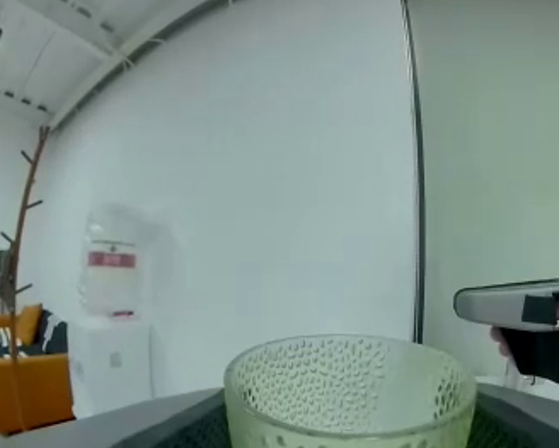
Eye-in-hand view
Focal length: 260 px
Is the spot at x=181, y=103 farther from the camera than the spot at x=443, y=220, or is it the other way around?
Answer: The spot at x=181, y=103.
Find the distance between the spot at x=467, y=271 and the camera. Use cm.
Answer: 63.1 centimetres.
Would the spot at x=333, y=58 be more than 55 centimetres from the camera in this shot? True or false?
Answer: True.
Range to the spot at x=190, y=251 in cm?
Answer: 101.9 centimetres.
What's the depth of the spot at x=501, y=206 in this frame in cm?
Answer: 61.7 centimetres.
